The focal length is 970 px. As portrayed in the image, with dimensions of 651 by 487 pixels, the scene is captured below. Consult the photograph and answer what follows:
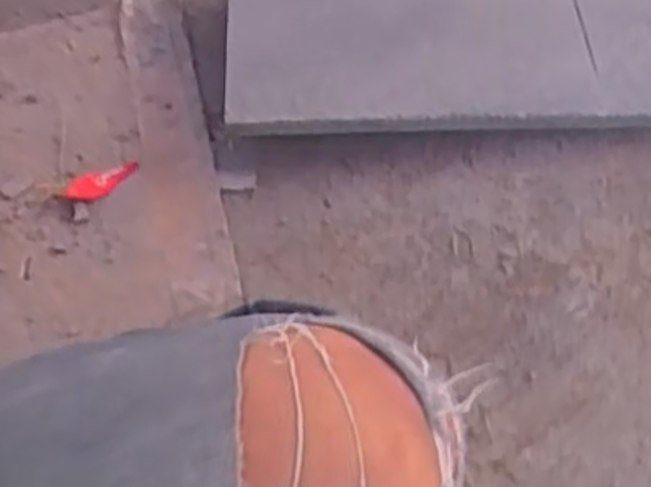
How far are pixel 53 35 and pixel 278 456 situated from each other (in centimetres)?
75.7

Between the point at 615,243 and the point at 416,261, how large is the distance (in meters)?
0.17

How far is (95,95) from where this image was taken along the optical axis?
91.0 cm

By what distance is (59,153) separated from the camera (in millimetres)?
893

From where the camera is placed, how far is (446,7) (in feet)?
2.99

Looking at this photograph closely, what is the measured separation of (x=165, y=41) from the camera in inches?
37.41

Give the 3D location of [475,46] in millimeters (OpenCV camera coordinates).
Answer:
(137, -178, 883)

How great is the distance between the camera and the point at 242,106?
841 mm

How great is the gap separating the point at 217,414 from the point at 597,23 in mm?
744

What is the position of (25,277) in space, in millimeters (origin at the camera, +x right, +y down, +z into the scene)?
(-249, 30, 839)

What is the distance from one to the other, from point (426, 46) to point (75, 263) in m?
0.36

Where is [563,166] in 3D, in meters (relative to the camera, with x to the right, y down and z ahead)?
(0.212, -0.068, 0.851)

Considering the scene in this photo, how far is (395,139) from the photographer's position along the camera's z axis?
86.0cm

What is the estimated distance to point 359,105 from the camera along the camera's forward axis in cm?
84.5

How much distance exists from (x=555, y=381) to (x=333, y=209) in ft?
0.79

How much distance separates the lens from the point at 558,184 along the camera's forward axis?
84.3cm

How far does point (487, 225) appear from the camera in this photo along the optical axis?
824mm
